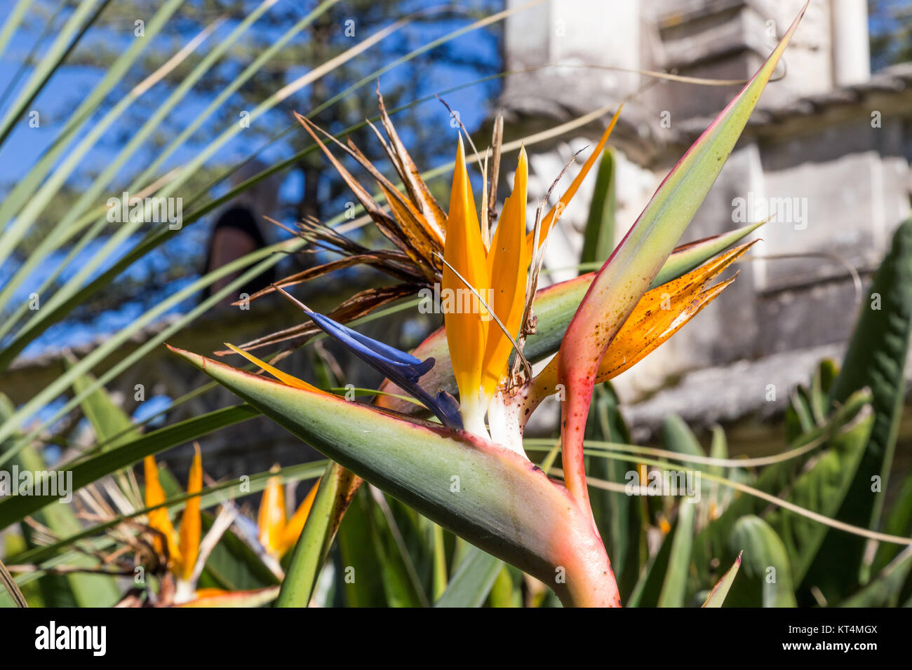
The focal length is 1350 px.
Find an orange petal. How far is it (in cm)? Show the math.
Location: (461, 296)
Opposite edges: (461, 138), (468, 425)
Size in the image = √((468 − 461)² + (425 − 138)²) = 287 px
Actual size ≈ 10.0 cm
Distance = focal length × actual size ÷ size in the image = 1350 × 10.0 ÷ 287 = 47.0 cm
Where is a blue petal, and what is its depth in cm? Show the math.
Location: (394, 367)
Opposite edges: (304, 311), (461, 417)
Size in the image = √((461 − 304)² + (417 − 311)²) = 189 px
Actual size ≈ 6.6 cm
Distance = focal length × actual size ÷ size in the image = 1350 × 6.6 ÷ 189 = 47.1 cm
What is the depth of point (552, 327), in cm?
52.5
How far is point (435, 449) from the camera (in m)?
0.438
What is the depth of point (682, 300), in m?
0.498
